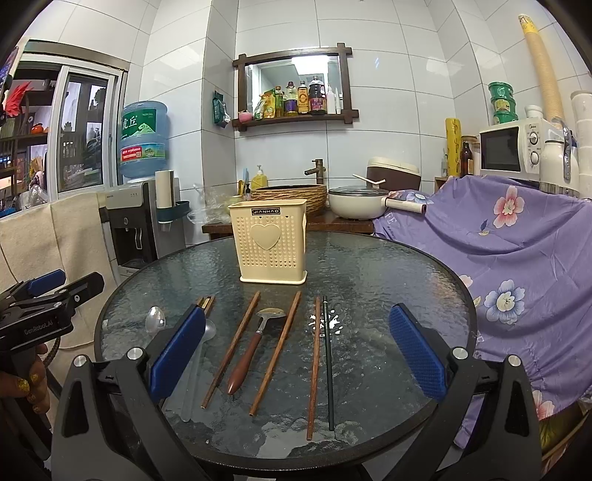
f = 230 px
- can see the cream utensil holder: Y
